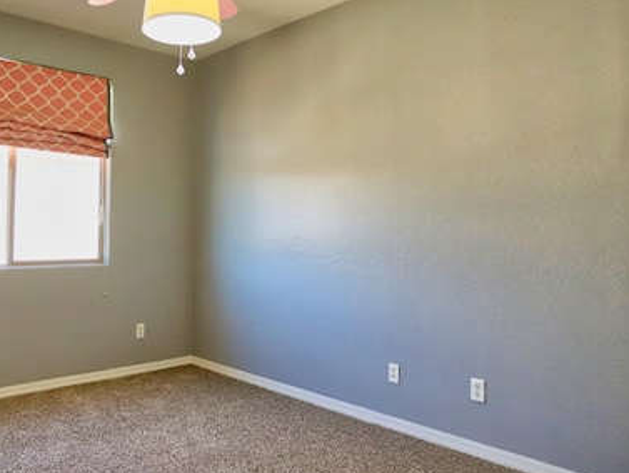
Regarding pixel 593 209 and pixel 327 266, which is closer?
pixel 593 209

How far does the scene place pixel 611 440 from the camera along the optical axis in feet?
8.27

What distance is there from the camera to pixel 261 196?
156 inches

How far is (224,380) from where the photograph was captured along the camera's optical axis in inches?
159

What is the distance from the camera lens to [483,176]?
2893 mm

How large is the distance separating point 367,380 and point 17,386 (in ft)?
7.59

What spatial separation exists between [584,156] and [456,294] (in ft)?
2.94

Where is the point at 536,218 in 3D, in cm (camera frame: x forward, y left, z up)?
(273, -102, 9)

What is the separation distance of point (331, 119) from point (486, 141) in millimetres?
1032

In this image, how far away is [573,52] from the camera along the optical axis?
8.55 feet

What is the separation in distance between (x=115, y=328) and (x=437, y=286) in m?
2.40

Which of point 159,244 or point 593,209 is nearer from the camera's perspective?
point 593,209

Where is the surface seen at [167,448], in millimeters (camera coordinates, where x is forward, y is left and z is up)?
(2724, 758, -1085)

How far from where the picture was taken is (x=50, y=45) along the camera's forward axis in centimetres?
358

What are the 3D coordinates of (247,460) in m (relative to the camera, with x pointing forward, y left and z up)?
(2.65, 0.34, -1.09)

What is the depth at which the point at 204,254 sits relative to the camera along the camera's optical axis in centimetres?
441

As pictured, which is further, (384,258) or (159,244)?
(159,244)

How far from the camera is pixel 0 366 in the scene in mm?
3360

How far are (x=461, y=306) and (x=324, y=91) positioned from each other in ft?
5.24

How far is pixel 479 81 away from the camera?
289cm

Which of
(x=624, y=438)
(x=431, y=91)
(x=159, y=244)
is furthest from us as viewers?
(x=159, y=244)

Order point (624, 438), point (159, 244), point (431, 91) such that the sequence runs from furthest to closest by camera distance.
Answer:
1. point (159, 244)
2. point (431, 91)
3. point (624, 438)

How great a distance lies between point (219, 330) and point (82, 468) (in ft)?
6.28
